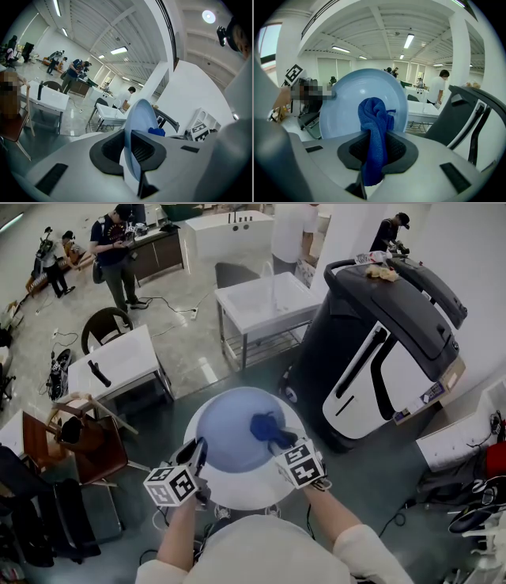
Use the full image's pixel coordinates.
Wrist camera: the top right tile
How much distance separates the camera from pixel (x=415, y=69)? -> About 4.81 meters from the camera.
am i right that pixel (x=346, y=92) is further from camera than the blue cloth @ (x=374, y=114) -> yes
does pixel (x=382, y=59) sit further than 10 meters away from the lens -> no
